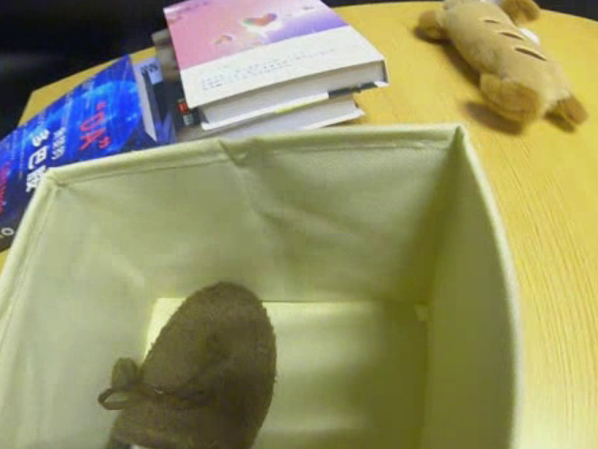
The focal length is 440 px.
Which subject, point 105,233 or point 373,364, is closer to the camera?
point 105,233

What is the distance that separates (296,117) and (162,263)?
0.181 m

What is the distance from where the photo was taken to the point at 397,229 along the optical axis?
0.223m

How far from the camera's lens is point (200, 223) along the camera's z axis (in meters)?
0.226

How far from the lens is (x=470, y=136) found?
1.287 feet

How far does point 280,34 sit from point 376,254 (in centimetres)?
24.5

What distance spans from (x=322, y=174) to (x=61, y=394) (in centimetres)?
16.9

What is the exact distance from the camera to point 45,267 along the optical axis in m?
0.175

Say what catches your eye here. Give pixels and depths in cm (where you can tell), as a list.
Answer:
- pale cream fabric storage box [468, 247]: 17.5 cm
- brown shoe [179, 422]
- open storage box [476, 341]: 15.9 cm
- plush toy [503, 58]

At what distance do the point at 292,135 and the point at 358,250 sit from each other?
9.2 centimetres

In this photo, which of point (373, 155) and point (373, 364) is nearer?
point (373, 155)

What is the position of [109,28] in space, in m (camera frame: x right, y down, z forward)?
(-0.254, -0.368, 0.593)

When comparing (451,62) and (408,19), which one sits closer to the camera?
(451,62)

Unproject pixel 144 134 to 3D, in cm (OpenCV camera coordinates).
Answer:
(-12.9, -9.5, 37.0)

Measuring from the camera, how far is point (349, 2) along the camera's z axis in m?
0.593

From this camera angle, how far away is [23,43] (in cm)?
57.3

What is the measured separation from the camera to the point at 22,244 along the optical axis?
16.5 centimetres

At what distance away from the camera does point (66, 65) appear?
2.094 feet
